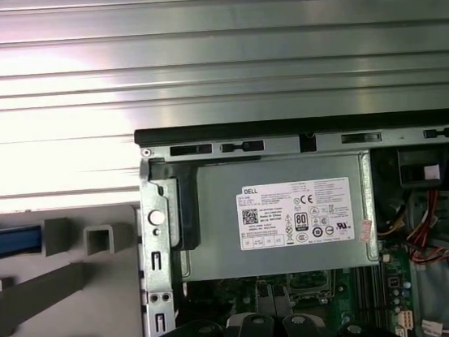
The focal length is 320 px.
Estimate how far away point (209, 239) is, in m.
0.214
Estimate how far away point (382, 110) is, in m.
0.385
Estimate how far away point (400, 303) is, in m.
0.349
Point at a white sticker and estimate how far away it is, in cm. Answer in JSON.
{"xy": [295, 213], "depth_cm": 21.7}
